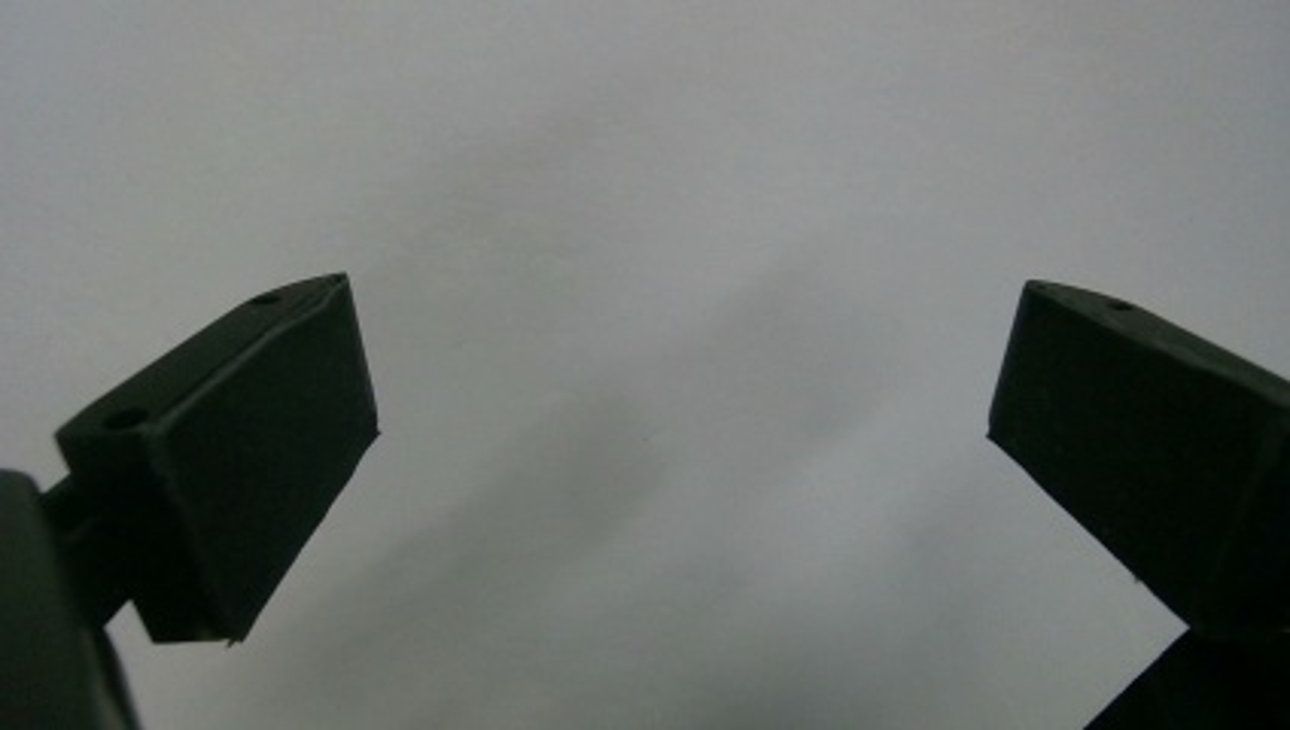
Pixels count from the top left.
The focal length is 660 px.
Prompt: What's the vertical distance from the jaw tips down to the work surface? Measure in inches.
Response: 1.9

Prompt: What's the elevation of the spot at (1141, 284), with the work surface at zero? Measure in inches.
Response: 0.0

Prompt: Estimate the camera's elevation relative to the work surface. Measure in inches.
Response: 5.8

